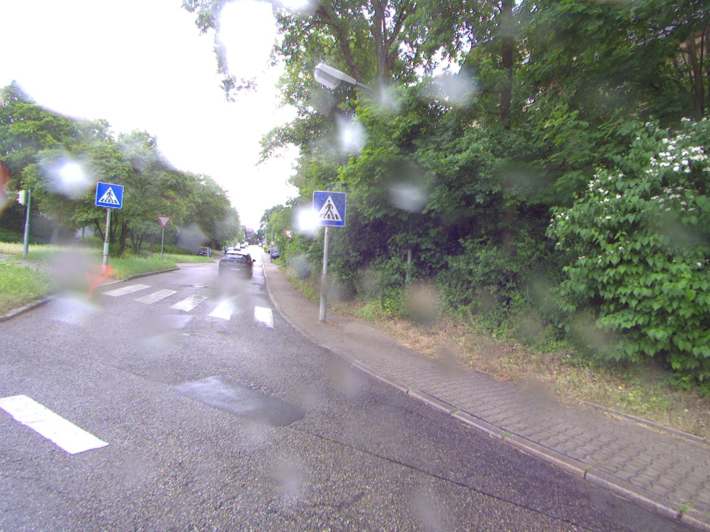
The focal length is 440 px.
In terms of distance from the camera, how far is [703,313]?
16.6 feet

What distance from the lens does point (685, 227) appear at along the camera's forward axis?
531 centimetres

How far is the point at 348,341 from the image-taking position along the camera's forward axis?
29.3 feet

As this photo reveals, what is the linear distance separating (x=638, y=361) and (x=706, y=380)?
0.78m

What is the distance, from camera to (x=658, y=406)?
17.4 feet

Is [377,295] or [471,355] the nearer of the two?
[471,355]

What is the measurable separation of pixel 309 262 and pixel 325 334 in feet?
32.1

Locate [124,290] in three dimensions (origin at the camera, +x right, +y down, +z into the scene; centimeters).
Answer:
(-687, 71, 1338)

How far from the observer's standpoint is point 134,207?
19.1 m

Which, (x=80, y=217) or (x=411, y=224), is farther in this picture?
(x=80, y=217)

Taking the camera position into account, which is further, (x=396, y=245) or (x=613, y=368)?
(x=396, y=245)

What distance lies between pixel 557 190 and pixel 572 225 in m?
1.14

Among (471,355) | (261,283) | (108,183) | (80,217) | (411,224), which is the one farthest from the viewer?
(261,283)

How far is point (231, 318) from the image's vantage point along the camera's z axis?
34.6 feet

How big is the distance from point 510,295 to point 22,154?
42.2 m

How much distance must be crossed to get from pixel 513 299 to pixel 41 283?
1020 centimetres

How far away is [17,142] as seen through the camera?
128ft

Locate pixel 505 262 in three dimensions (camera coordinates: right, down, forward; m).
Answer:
(2.88, -0.07, 8.28)

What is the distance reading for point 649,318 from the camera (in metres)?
5.55

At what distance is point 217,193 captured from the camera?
6697 centimetres

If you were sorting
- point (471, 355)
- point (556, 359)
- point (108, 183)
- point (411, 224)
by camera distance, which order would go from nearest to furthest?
1. point (556, 359)
2. point (471, 355)
3. point (411, 224)
4. point (108, 183)

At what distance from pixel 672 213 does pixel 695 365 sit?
1986 millimetres

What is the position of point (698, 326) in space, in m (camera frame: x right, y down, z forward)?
(4.33, 0.73, 5.30)
